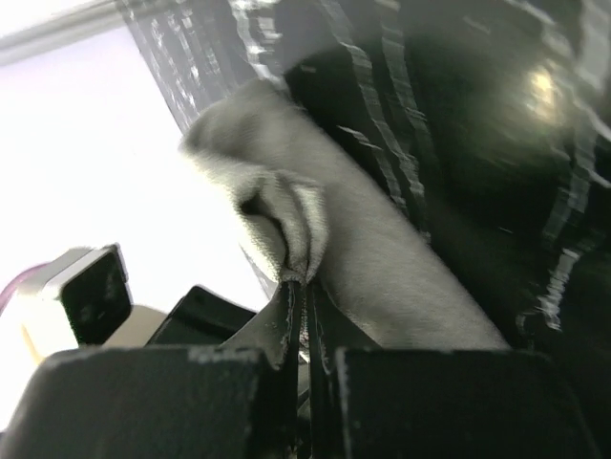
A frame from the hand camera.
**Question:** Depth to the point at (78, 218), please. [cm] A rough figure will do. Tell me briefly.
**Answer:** The camera sees the point at (78, 218) at a depth of 64 cm.

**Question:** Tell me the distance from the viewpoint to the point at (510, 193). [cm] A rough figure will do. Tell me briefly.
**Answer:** The point at (510, 193) is at a depth of 9 cm.

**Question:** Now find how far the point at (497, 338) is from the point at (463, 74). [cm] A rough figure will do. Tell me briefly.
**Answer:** The distance from the point at (463, 74) to the point at (497, 338) is 8 cm.

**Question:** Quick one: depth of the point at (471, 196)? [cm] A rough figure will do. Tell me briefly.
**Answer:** The point at (471, 196) sits 10 cm from the camera.

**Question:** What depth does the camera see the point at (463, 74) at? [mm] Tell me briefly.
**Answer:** The estimated depth of the point at (463, 74) from the camera is 82 mm.

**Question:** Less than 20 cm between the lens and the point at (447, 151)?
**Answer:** yes

